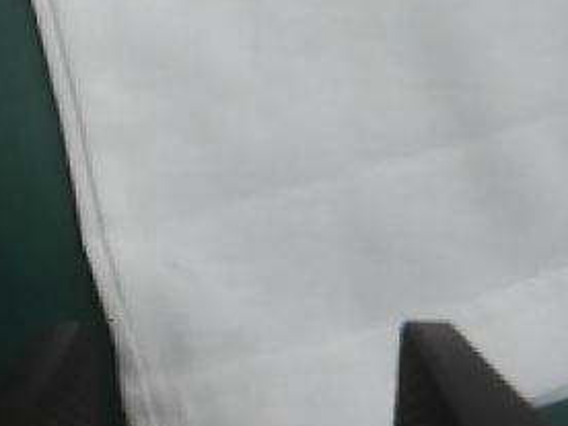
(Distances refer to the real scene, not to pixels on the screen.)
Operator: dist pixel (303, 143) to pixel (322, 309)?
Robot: That's roughly 31 millimetres.
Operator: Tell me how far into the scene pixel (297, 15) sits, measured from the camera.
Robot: I'd estimate 191 millimetres.
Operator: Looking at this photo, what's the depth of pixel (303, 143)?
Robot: It's 192 millimetres away.
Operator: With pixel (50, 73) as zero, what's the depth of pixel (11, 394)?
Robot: Looks like -82 millimetres.
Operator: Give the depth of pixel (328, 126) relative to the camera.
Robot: It's 193 millimetres away.
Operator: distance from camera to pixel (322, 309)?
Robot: Its depth is about 191 millimetres.
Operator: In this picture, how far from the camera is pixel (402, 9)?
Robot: Approximately 197 millimetres.
